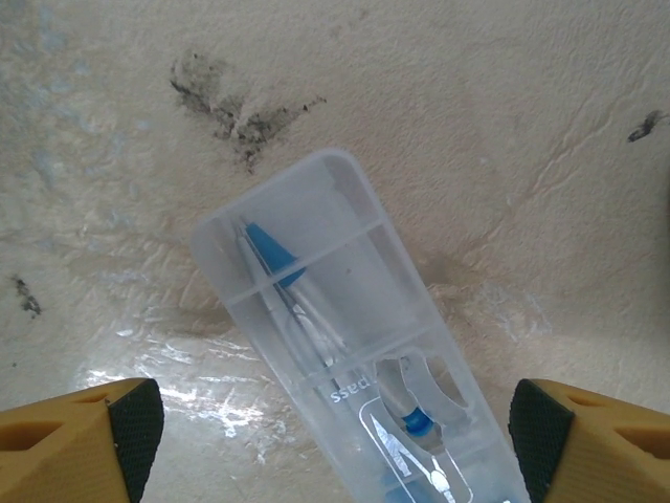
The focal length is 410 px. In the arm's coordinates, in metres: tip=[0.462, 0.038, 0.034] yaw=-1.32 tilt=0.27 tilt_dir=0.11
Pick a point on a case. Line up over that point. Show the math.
Case: pixel (335, 335)
Spot straight below the gripper: (333, 360)
Gap right in the image ≈ 0.000 m
Gap up in the image ≈ 0.007 m
Image right, in the arm's axes = (cos(yaw), sin(yaw)) = (cos(-1.32), sin(-1.32)) = (0.248, -0.969)
Image up, in the arm's axes = (-sin(yaw), cos(yaw)) = (0.969, 0.248)
Move = gap right × image right + gap up × image up = 0.000 × (0.248, -0.969) + 0.007 × (0.969, 0.248) = (0.007, 0.002) m
Target = tip + move = (0.462, 0.038) + (0.007, 0.002) = (0.469, 0.040) m
Distance to move = √(0.007² + 0.002²) = 0.007 m
Lined up already (within 0.02 m)? 0.007 < 0.02, so yes
